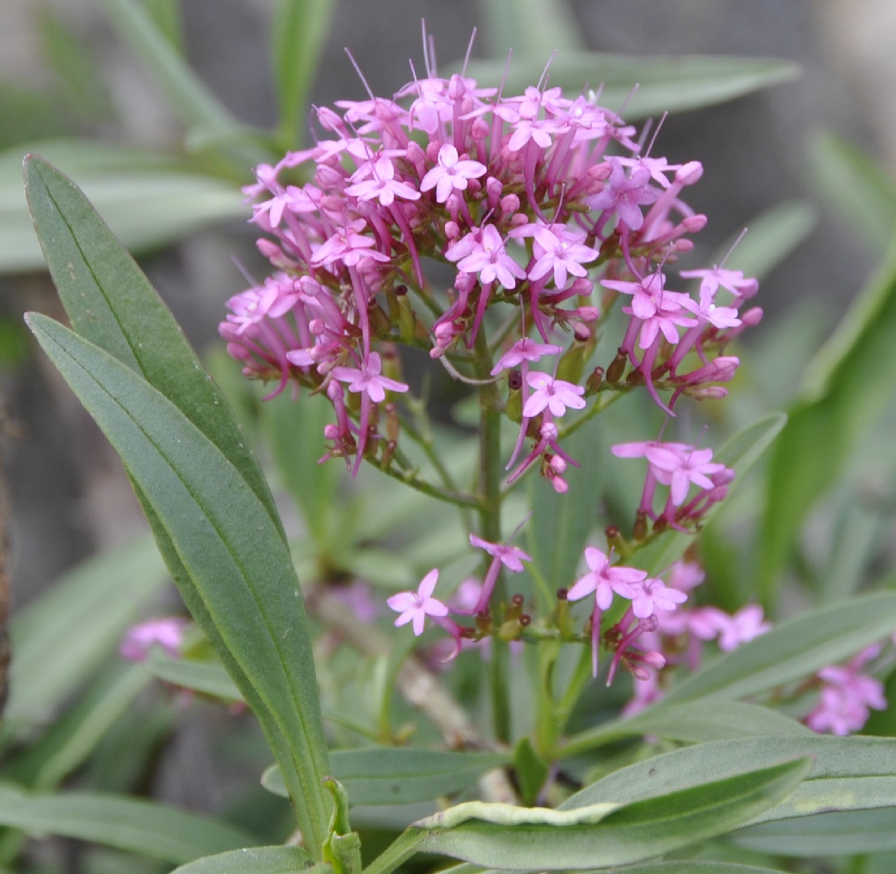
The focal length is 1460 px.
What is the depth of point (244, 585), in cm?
17.5
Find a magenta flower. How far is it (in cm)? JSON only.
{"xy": [682, 469], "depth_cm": 17.8}
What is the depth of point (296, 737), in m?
0.179
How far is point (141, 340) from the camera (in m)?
0.180
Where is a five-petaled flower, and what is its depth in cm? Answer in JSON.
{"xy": [418, 603], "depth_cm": 17.6}
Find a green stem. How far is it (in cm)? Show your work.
Location: (491, 524)
Edge pixels: (480, 330), (501, 743)
Size in the image = √((501 - 480)² + (743 - 330)²) = 414 px
Physical size ≈ 5.4 cm
Depth = focal length · physical size / size in the image = 1460 · 5.4 / 414 = 19.0 cm
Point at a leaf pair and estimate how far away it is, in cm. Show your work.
Location: (186, 480)
Edge pixels: (30, 157), (326, 835)
Size in the image = √((326 - 30)² + (835 - 157)²) = 740 px
Physical size ≈ 9.0 cm
Depth = focal length · physical size / size in the image = 1460 · 9.0 / 740 = 17.8 cm
